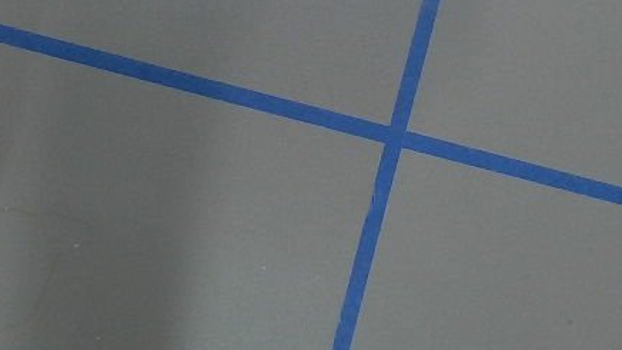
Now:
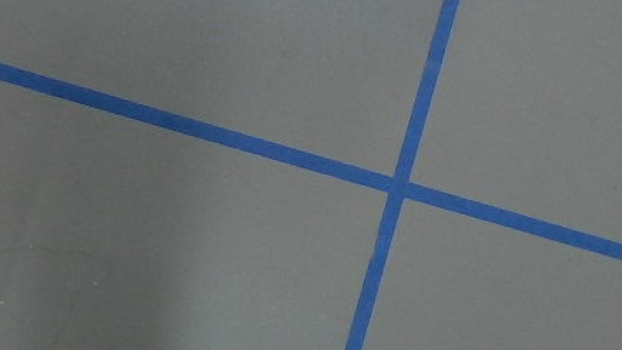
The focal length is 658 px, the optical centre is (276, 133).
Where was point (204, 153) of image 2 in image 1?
[187, 105]
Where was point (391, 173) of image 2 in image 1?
[388, 122]
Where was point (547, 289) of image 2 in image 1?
[557, 241]
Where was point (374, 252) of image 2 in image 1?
[371, 206]
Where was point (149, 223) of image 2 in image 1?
[130, 181]
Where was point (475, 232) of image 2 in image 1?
[479, 182]
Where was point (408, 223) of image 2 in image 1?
[407, 174]
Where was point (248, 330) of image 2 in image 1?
[240, 291]
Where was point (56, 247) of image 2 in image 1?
[33, 209]
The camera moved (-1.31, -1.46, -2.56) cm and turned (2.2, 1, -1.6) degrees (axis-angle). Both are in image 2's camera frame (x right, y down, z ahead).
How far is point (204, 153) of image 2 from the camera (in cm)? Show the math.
In image 1: (187, 105)
Lens distortion: small
Without the rotation = (187, 105) rotated by (-2.2, -1, 1.6) degrees = (176, 128)
Parallax in x = 176 - 204 = -28 px
Pixels from centre = 176 - 276 = -100 px
Depth = (focal length * move right - pixels from centre * move ahead) / parallax = (658 * (-1.31) - (-100) * (-2.56)) / (-28) = (-861.98 - 256) / (-28) = -1117.98 / (-28) = 39.9 cm
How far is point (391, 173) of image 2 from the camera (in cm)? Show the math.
In image 1: (388, 122)
Lens distortion: small
Without the rotation = (388, 122) rotated by (-2.2, -1, 1.6) degrees = (376, 150)
Parallax in y = 150 - 173 = -23 px
Pixels from centre = 150 - 133 = 17 px
Depth = (focal length * move down - pixels from centre * move ahead) / parallax = (658 * (-1.46) - 17 * (-2.56)) / (-23) = (-960.68 - (-43.52)) / (-23) = -917.16 / (-23) = 39.9 cm
